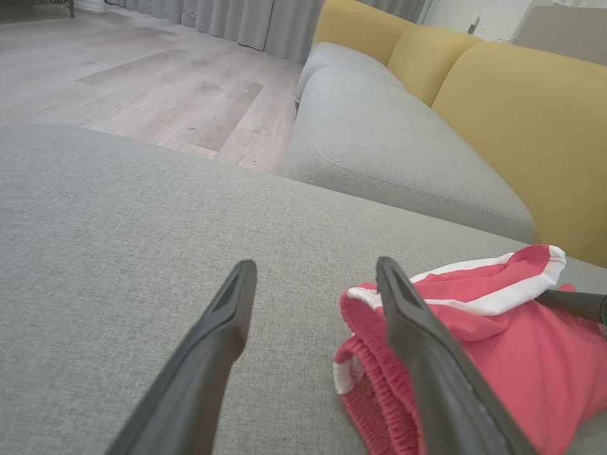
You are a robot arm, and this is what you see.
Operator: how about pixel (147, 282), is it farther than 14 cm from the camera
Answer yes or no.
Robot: yes
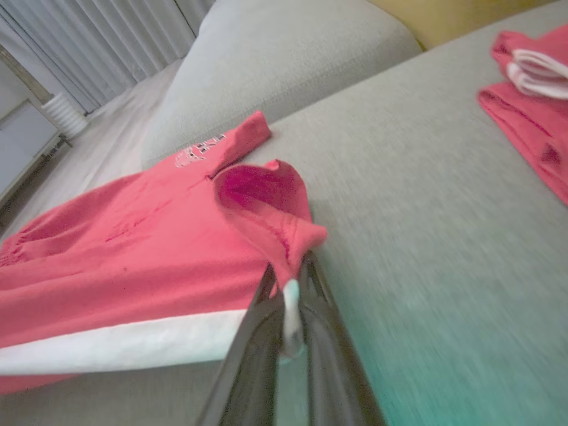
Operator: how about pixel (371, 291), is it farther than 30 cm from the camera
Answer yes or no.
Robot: no
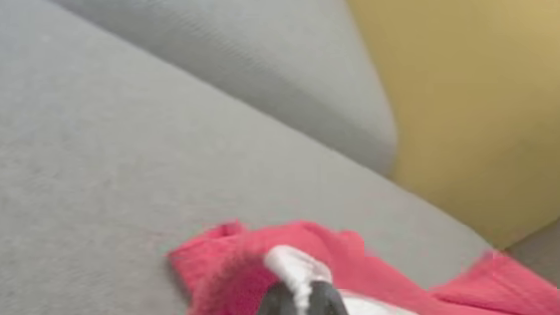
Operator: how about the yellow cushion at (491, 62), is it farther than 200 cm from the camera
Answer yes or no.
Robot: no
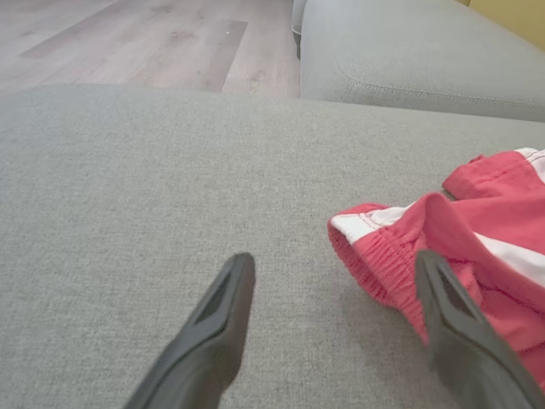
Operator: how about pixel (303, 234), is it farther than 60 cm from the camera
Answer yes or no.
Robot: no
